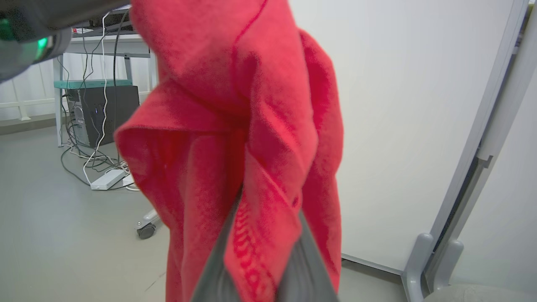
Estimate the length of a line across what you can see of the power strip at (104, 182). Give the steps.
Actual size ~ 18.6 cm
Opposite edges: (94, 189), (123, 170)
Size in pixels = sqrt((123 - 94)**2 + (189 - 170)**2) = 35 px
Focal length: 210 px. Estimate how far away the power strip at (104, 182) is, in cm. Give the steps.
Distance = focal length * actual size / size in pixels = 210 * 18.6 / 35 = 111.6 cm
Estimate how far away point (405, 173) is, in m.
0.560
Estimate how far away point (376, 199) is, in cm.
60.8
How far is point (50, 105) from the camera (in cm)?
201.2
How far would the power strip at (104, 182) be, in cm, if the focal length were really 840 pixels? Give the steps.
Distance = focal length * actual size / size in pixels = 840 * 18.6 / 35 = 446.4 cm
